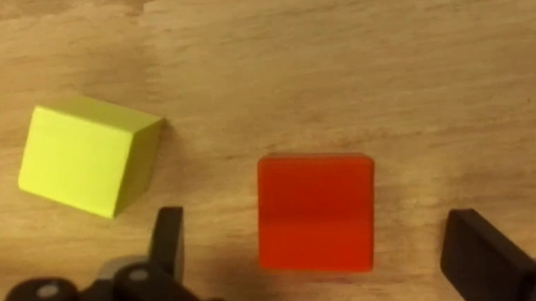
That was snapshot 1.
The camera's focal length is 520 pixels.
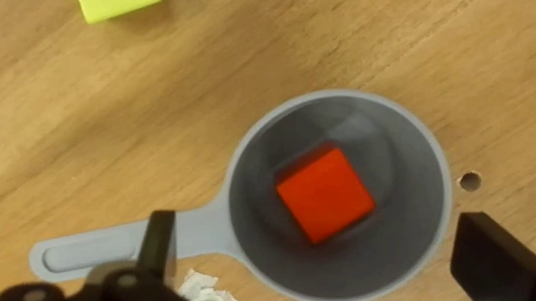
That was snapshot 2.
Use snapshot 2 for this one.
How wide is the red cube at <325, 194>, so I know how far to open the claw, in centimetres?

3.3 cm

